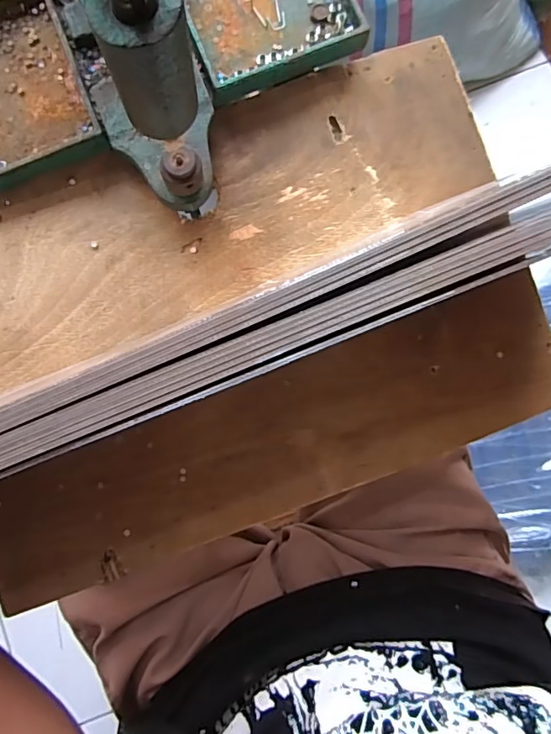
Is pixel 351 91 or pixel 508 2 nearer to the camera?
pixel 351 91

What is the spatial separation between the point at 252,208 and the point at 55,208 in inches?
6.39

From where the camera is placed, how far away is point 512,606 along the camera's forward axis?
457mm

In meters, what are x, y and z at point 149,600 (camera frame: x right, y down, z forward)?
(-0.116, 0.208, 0.459)

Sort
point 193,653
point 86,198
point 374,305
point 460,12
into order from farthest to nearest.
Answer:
point 460,12 > point 193,653 > point 86,198 > point 374,305

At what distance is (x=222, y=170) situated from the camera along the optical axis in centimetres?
39.2

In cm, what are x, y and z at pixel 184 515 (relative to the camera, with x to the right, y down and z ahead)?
(-7.2, 11.3, 39.0)

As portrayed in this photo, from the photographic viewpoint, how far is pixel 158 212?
0.388 metres

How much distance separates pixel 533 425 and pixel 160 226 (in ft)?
3.058

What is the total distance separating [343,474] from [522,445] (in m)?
0.794

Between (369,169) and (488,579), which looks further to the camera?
(488,579)

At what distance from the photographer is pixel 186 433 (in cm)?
39.1

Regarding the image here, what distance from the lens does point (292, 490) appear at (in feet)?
1.305

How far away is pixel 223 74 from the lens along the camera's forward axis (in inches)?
14.97

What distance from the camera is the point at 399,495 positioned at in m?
0.479

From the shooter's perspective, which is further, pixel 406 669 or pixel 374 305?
pixel 406 669

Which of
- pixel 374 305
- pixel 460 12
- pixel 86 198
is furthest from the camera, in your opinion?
pixel 460 12

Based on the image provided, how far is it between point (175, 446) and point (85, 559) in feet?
0.353

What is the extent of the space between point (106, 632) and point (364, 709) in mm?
227

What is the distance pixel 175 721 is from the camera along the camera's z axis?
0.430 metres

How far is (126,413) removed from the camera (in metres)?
0.255

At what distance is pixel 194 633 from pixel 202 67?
0.478 meters

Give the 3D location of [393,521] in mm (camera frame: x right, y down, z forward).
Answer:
(102, 136, 474)
